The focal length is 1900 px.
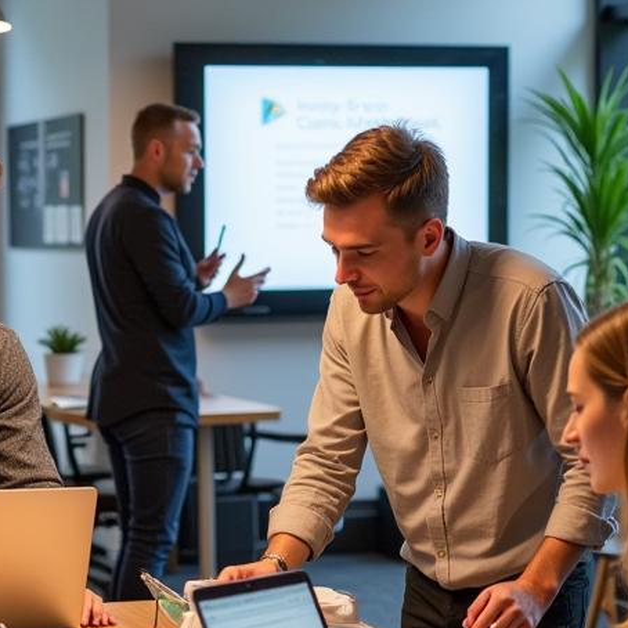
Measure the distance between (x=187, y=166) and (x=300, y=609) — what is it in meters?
4.20

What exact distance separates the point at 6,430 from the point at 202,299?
296cm

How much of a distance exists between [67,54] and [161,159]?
2.55 meters

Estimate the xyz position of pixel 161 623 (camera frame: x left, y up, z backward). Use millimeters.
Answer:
(271, -549, -3368)

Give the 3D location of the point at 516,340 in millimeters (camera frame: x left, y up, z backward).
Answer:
(-342, -46, -3266)

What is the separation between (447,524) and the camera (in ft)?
10.9

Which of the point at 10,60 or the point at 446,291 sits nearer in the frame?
the point at 446,291

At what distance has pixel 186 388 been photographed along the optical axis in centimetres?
643

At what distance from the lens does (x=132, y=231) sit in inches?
250

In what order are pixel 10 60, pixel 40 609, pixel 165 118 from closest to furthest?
pixel 40 609 < pixel 165 118 < pixel 10 60

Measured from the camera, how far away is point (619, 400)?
2456mm

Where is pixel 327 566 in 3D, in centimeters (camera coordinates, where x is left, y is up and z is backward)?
(-6, -110, -829)

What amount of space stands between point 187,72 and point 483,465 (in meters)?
5.19

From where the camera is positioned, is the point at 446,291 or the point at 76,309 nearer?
the point at 446,291

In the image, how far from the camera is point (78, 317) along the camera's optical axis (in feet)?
29.1

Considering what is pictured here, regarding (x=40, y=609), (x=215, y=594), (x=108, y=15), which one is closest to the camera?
(x=215, y=594)

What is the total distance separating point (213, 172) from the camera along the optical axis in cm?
829

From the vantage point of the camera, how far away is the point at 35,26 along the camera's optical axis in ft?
30.6

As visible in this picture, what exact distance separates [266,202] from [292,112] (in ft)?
1.36

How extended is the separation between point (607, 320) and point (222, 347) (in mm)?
5988

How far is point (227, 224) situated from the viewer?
8319 millimetres

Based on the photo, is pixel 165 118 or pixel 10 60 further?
pixel 10 60

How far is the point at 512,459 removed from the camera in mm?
3277
